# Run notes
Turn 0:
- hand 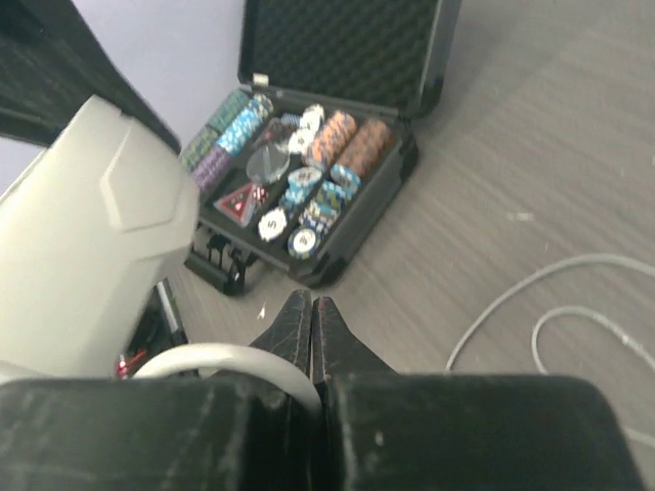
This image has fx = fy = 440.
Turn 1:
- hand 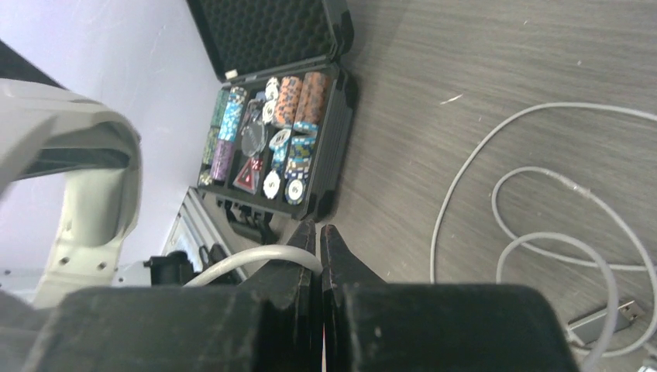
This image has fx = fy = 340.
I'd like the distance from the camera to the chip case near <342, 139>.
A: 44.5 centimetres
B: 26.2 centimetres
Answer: A: 44.5 centimetres
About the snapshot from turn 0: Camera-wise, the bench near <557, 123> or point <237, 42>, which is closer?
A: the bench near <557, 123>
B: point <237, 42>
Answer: A: the bench near <557, 123>
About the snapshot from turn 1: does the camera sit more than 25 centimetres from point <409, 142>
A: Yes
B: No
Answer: A: Yes
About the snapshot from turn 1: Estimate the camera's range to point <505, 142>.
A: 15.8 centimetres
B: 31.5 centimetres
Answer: B: 31.5 centimetres
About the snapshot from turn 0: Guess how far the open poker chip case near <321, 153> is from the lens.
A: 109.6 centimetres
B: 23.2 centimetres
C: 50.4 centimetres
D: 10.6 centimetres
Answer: C: 50.4 centimetres
